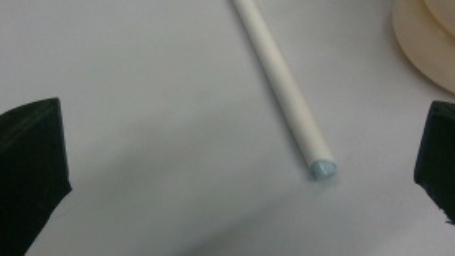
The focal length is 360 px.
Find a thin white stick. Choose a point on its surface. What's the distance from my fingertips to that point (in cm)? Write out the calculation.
Where the fingertips would meet: at (239, 119), depth ~ 11.2 cm
Thin white stick: at (278, 74), depth ~ 19.2 cm
Forward = object depth - fingertip depth = 19.2 - 11.2 = 8.0 cm
Right of the fingertips ~ 2.9 cm
Down from the fingertips ~ -1.9 cm
Total distance = sqrt(forward**2 + right**2 + down**2) = sqrt(8.0**2 + 2.9**2 + (-1.9)**2) = 8.7 cm
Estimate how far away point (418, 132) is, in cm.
18.2
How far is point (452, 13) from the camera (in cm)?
16.0
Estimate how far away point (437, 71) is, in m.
0.18
